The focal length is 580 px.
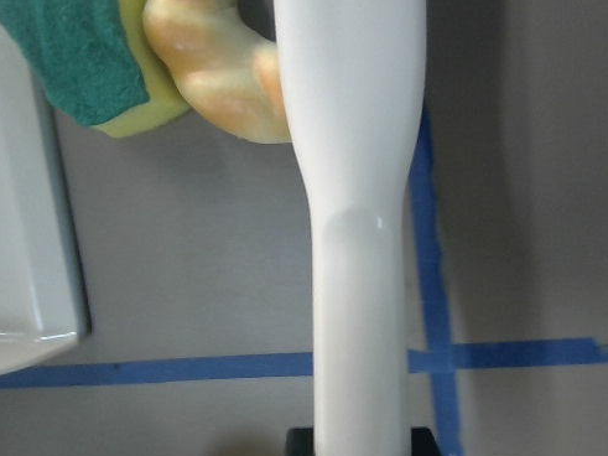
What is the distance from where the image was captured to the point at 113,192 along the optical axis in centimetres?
23.9

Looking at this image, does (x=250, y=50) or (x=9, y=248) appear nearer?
(x=250, y=50)

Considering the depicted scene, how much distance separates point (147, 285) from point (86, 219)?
0.04 meters

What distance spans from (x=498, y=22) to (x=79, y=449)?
24.6 cm

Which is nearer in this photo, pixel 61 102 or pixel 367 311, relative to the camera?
pixel 367 311

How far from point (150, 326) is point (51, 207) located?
2.55 inches

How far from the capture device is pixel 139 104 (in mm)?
202

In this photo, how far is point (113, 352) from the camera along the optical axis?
0.25 meters

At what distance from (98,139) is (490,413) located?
0.19m

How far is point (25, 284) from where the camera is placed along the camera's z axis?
0.822 ft

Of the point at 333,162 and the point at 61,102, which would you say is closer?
the point at 333,162

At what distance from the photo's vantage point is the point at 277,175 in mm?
220

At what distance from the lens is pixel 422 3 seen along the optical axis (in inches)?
5.78

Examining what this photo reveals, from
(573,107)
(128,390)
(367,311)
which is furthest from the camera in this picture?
(128,390)

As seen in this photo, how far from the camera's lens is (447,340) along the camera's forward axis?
0.691ft

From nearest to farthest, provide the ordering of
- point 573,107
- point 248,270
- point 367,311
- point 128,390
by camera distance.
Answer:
point 367,311 < point 573,107 < point 248,270 < point 128,390

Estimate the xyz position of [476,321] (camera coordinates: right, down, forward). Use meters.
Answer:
(0.063, 0.034, 0.207)

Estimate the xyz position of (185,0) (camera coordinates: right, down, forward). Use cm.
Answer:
(-3.9, -7.4, 19.3)

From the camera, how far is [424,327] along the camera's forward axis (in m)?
0.21

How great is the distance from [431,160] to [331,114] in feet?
0.24

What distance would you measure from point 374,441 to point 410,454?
15mm

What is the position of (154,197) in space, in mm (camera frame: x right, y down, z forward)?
(-60, -12, 234)

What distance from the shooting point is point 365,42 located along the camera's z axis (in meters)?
0.14
